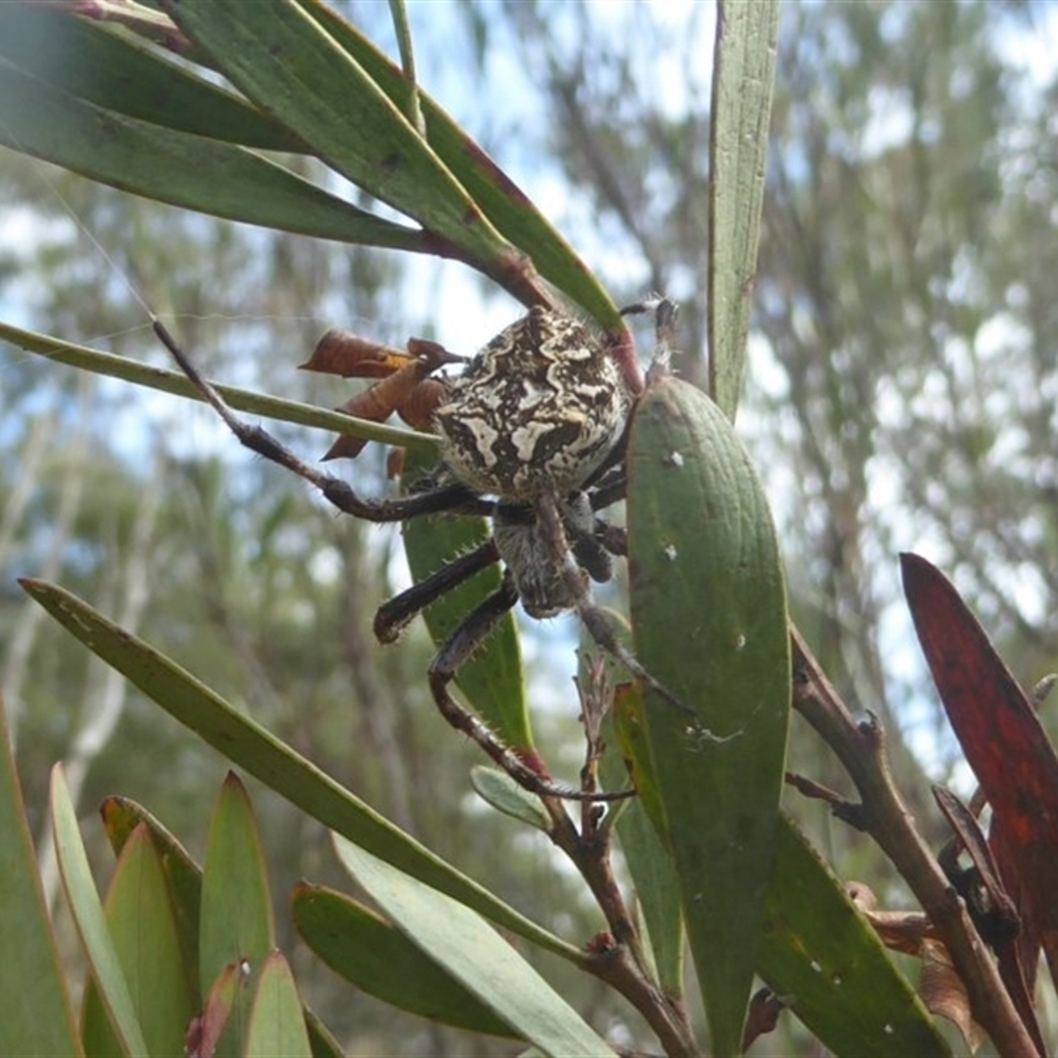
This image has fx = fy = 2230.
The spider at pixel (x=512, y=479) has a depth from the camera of 19.2 cm.
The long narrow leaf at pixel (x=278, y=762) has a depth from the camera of 15.8 cm.
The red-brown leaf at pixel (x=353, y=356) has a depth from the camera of 19.8 cm.
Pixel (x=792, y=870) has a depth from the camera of 16.3 cm.
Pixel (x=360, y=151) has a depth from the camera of 16.8 cm.
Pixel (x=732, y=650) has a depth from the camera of 15.0 cm.
